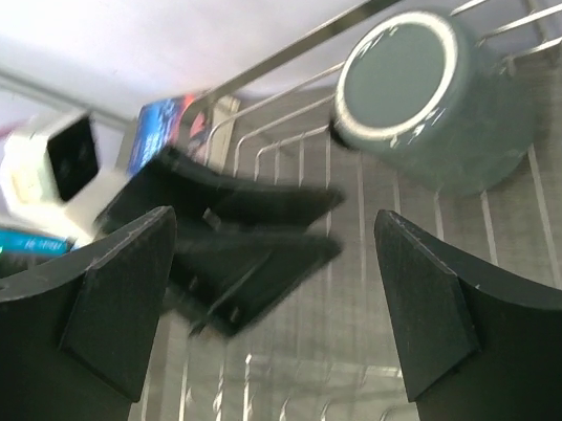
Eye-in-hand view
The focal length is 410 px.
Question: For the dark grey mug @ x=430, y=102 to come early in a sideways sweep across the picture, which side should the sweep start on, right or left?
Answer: Right.

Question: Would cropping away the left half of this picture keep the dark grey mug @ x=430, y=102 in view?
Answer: Yes.

